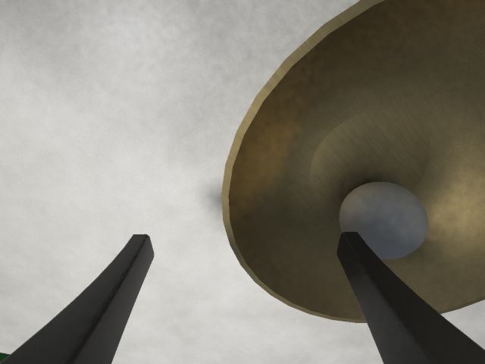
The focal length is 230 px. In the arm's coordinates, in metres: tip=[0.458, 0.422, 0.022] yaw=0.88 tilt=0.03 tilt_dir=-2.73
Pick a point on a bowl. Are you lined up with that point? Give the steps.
Bowl: pixel (356, 131)
Where the gripper would land: (245, 221)
Offset right in the image ≈ 0.058 m
Offset up in the image ≈ 0.037 m
Image right, in the arm's axes = (cos(yaw), sin(yaw)) = (cos(0.88), sin(0.88)) = (0.637, 0.771)
Image up, in the arm's axes = (-sin(yaw), cos(yaw)) = (-0.771, 0.637)
Move = offset right × image right + offset up × image up = 0.058 × (0.637, 0.771) + 0.037 × (-0.771, 0.637) = (0.008, 0.068) m
Goal = tip + move = (0.458, 0.422) + (0.008, 0.068) = (0.466, 0.490) m
Distance to move = √(0.008² + 0.068²) = 0.068 m
Lined up (within 0.02 m)? 0.068 ≥ 0.02, so no
